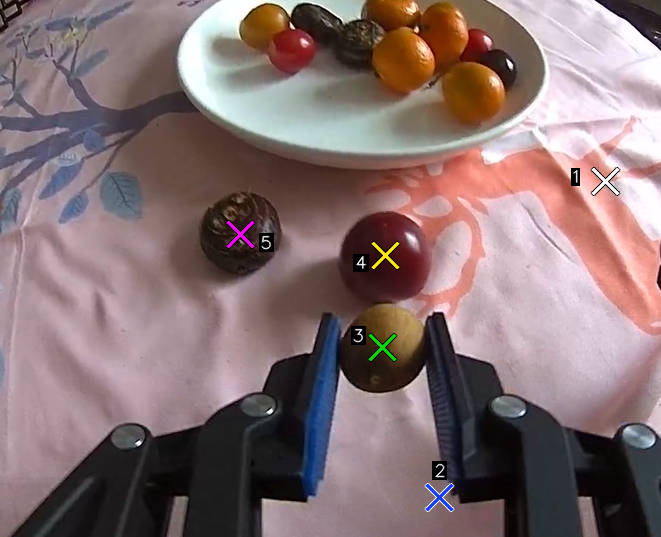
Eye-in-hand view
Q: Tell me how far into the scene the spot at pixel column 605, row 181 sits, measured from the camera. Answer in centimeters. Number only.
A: 22.7
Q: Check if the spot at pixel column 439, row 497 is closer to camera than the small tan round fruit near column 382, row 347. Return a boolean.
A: False
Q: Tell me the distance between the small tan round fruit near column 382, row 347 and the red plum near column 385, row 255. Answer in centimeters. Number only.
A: 7.1
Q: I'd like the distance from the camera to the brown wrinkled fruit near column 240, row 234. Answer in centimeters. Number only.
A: 19.3
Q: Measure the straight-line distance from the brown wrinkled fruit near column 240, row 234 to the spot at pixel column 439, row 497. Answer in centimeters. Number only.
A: 13.9
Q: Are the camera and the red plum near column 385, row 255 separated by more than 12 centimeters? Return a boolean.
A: True
